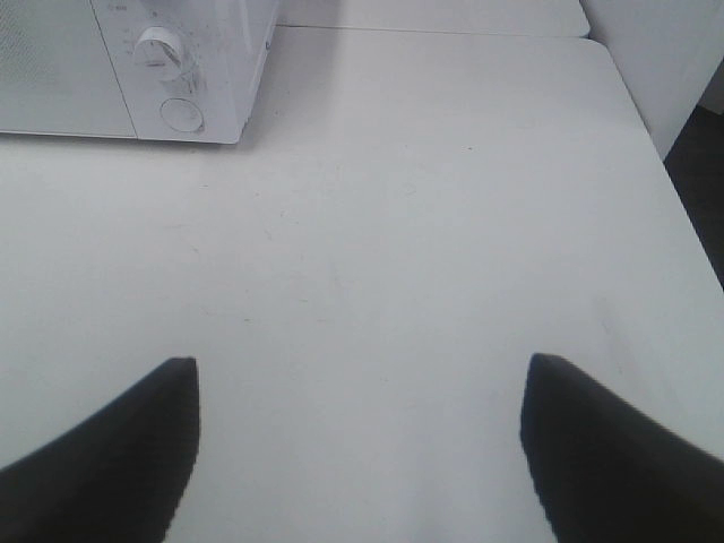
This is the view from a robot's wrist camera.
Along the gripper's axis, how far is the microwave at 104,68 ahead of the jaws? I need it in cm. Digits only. 38.9
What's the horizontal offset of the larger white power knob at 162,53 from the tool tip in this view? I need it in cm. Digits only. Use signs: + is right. -14.4
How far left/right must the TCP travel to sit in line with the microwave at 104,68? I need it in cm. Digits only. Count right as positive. -20.1
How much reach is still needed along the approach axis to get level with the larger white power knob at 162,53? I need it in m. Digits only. 0.358
